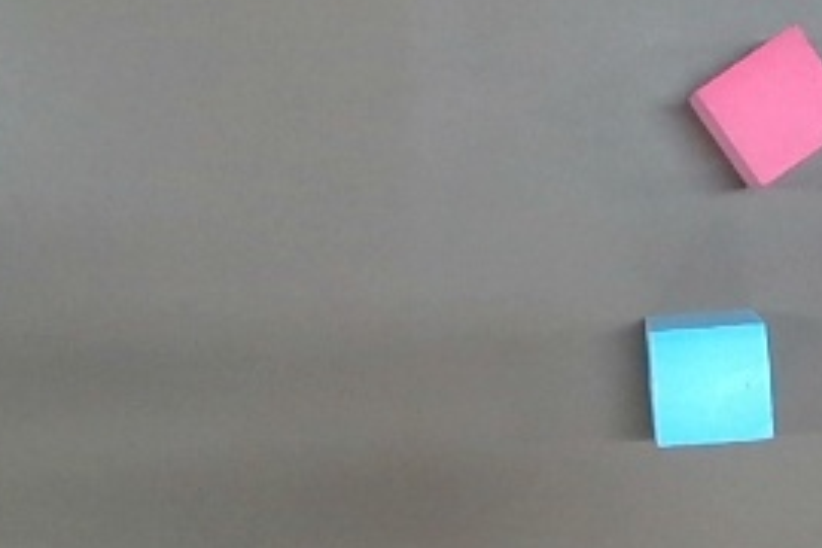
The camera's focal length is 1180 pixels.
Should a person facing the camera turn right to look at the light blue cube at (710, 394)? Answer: no
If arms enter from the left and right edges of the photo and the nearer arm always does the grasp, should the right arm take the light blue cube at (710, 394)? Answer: yes
